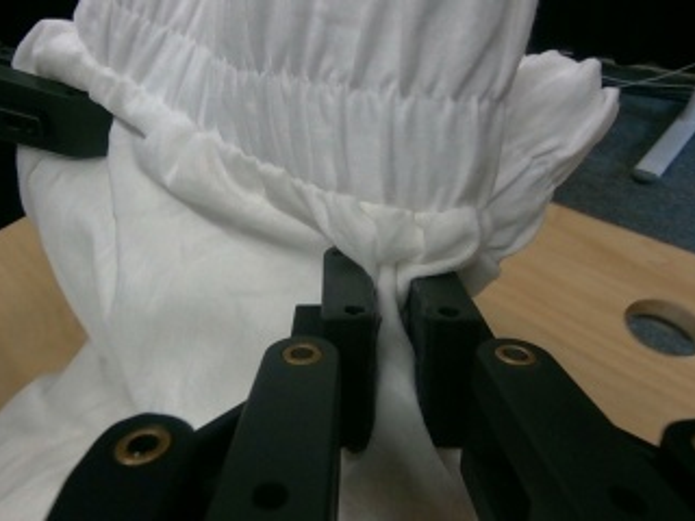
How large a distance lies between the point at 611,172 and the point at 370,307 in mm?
1663

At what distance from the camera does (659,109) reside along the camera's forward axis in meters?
1.75

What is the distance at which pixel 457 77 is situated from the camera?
0.09m

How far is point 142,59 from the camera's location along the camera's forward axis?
143mm

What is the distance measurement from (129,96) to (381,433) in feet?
0.42

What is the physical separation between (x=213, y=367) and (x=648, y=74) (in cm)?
225.9

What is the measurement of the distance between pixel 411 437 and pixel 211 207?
0.08m

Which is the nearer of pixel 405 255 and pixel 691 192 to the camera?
pixel 405 255

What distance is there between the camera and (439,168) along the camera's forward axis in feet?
0.31

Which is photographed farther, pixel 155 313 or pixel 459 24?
pixel 155 313

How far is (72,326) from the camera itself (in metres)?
0.38

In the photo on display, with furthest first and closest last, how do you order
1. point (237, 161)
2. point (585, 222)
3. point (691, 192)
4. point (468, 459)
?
point (691, 192), point (585, 222), point (237, 161), point (468, 459)

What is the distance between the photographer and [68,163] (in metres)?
0.17

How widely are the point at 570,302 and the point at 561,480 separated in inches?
13.23

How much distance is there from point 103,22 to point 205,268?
0.286 feet

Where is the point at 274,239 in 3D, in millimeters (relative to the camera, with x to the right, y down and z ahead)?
(-19, -5, 120)

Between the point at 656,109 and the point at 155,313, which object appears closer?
the point at 155,313

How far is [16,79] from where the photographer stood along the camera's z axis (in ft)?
0.49

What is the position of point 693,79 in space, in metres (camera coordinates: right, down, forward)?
(1.258, -0.660, 1.740)

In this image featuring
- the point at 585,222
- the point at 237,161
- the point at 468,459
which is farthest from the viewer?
the point at 585,222

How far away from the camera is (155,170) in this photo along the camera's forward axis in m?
0.14

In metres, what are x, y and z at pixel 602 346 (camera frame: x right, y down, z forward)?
(0.174, 0.059, 0.326)

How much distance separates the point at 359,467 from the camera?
0.08 metres
